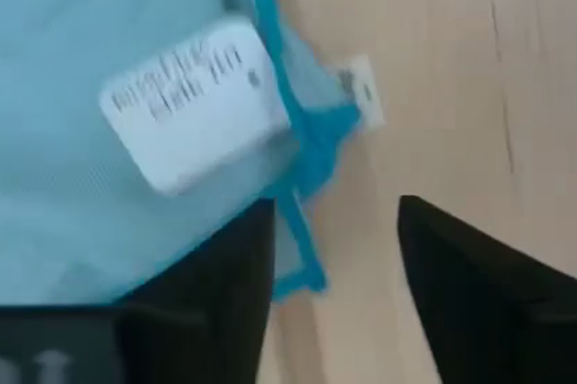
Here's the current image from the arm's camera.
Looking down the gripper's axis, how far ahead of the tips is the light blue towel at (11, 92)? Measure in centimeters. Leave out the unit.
5.5
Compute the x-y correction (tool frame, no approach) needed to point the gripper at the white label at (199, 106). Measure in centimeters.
left: 4.2; up: 1.4
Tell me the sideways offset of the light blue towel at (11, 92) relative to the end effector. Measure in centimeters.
left: 10.9
